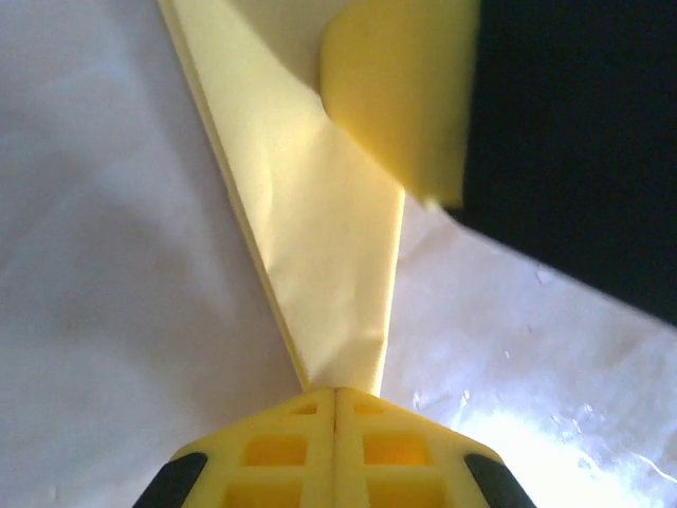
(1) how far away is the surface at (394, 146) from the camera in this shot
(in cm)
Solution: 5.5
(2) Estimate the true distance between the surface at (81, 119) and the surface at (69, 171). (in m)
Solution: 0.009
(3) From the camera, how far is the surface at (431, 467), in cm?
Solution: 6.1
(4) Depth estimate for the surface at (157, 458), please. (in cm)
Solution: 8.8
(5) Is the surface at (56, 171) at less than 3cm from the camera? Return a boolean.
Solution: false
